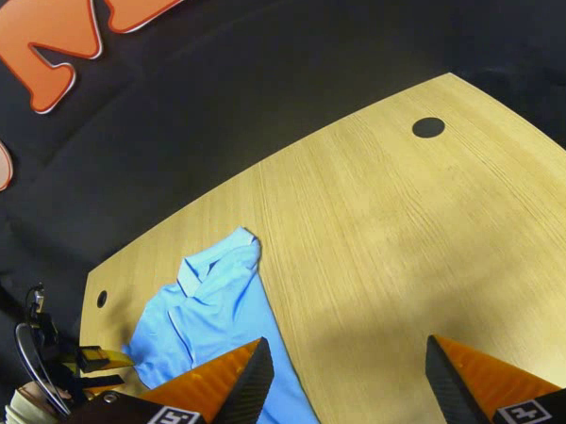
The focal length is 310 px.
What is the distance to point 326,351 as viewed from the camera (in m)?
0.303

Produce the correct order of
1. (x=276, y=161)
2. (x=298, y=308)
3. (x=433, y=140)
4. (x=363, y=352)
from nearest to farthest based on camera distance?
(x=363, y=352), (x=298, y=308), (x=433, y=140), (x=276, y=161)

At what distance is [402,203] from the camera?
0.373m

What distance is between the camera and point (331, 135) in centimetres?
55.4

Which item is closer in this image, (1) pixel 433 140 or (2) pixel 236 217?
(1) pixel 433 140

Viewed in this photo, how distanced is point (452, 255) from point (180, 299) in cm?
43.2

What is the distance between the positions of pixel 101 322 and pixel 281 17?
2.635ft

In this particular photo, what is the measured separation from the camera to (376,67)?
46.7 cm

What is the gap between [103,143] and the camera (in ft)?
1.559

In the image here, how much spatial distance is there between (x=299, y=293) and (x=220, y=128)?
353 mm

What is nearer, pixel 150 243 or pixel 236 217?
pixel 236 217

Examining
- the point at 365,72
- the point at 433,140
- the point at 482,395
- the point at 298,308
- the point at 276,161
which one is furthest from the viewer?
the point at 276,161

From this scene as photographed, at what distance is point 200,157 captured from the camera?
1.880ft

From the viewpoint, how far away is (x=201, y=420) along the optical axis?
72 mm

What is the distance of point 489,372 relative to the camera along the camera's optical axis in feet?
0.268

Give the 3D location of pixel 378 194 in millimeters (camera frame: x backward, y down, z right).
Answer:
(-405, -28, 133)

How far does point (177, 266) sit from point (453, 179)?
1.661ft

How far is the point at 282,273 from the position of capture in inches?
16.23

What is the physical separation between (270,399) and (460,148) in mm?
458

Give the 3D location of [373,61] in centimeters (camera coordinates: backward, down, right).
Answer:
(-45.4, -30.3, 14.6)

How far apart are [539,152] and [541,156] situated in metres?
0.011

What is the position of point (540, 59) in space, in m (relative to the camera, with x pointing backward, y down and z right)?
(-0.345, -0.345, 0.467)

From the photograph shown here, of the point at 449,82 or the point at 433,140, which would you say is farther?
the point at 449,82
